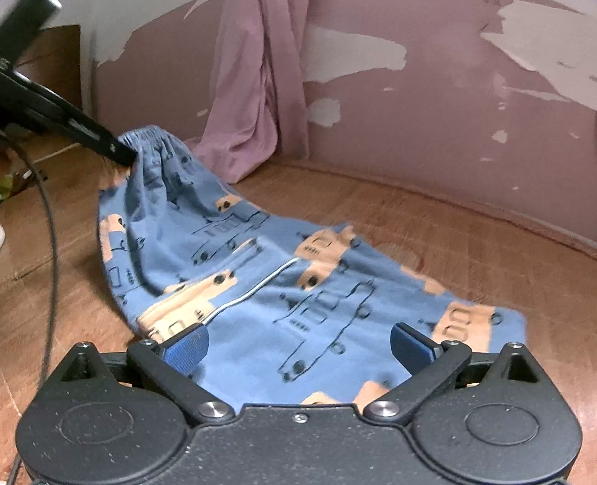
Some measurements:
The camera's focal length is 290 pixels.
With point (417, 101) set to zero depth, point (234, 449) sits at -41.6 cm.
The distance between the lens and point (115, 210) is 22.7 cm.
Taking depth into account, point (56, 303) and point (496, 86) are 68.8 cm apart.
